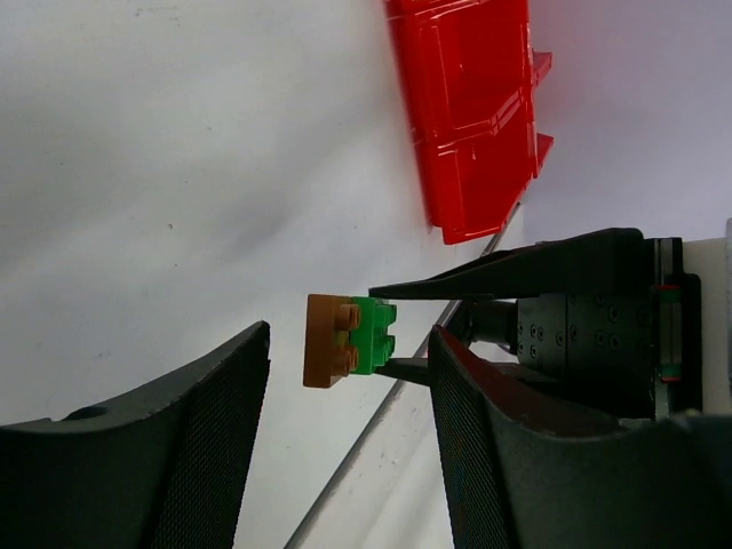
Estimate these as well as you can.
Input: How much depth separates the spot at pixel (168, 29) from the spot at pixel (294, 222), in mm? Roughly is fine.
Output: approx. 99 mm
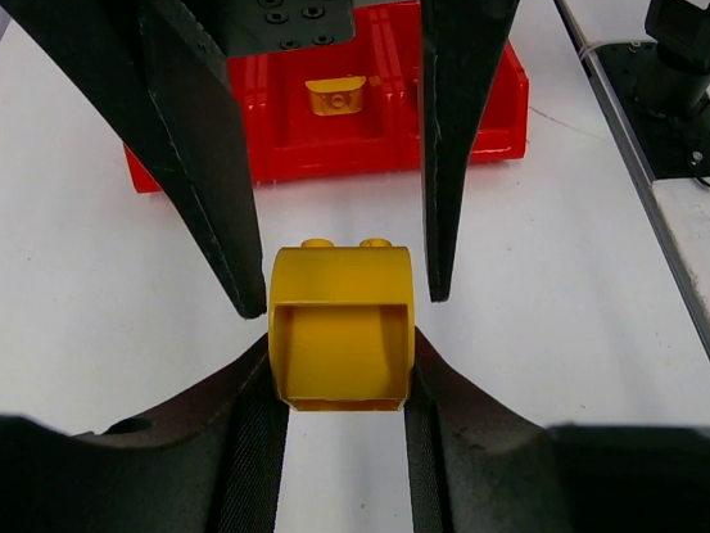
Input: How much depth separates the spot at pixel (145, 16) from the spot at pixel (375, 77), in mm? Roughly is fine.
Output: approx. 377 mm
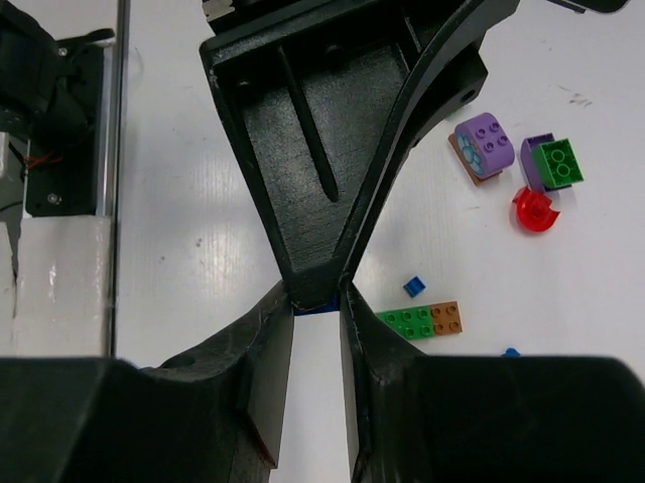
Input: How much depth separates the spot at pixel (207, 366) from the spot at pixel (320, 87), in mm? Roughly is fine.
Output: approx. 57 mm
